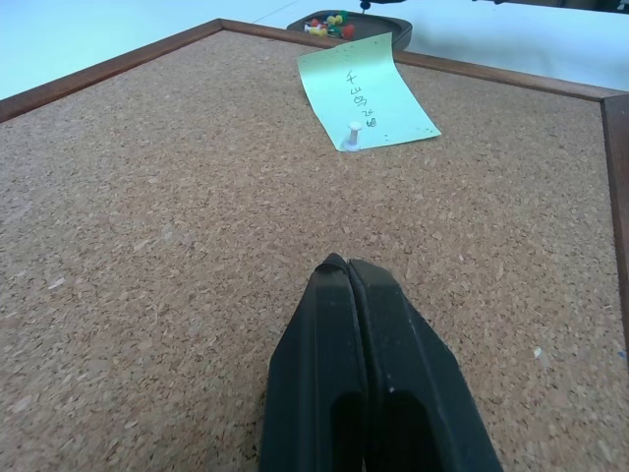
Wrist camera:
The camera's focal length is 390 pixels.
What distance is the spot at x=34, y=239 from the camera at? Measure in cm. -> 12 centimeters
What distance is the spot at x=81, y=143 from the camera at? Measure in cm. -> 17 centimeters
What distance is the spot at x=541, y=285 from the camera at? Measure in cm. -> 12 centimeters
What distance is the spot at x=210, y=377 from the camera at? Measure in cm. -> 9 centimeters
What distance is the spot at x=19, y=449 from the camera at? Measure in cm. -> 8 centimeters
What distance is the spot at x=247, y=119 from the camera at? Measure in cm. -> 19 centimeters
